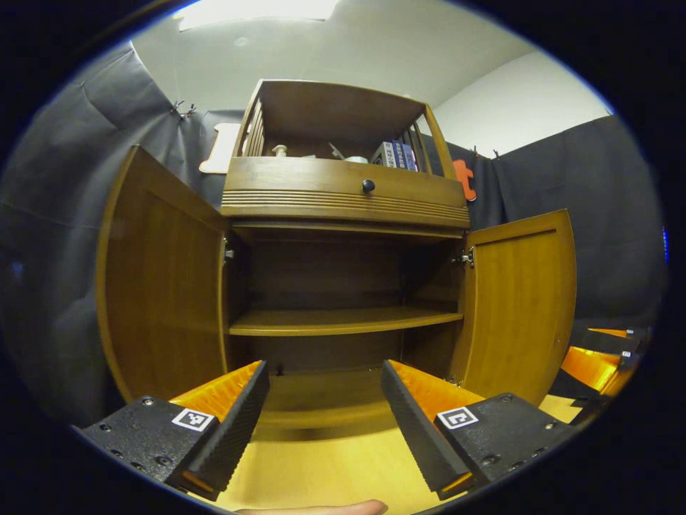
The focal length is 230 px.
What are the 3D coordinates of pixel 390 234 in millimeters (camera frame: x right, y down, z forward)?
(102, -56, 476)

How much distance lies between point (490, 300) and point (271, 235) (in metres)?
0.510

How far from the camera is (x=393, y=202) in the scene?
0.447m

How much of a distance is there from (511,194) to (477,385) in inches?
48.07

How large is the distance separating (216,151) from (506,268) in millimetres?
1016

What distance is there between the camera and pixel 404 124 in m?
0.680

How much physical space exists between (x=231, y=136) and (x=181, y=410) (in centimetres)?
100.2

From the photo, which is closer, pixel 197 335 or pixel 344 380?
pixel 197 335

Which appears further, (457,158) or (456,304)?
(457,158)

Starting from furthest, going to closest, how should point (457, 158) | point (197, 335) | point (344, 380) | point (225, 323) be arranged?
point (457, 158), point (344, 380), point (225, 323), point (197, 335)

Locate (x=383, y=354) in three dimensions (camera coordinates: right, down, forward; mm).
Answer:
(157, 408, 775)

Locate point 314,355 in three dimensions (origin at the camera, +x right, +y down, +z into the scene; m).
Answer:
(-0.095, 0.384, 0.721)

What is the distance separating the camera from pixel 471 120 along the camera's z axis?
1269mm

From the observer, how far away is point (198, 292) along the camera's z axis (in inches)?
10.74

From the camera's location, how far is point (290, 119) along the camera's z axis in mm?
623

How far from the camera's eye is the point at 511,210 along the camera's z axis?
1.020m

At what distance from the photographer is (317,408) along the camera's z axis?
18.09 inches

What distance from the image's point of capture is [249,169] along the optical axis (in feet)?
1.260

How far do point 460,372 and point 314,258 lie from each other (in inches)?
23.17

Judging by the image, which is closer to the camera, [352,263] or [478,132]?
[352,263]

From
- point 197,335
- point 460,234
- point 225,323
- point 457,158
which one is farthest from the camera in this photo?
point 457,158

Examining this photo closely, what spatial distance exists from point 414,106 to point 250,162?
1.963 ft

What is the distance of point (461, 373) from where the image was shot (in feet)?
1.484
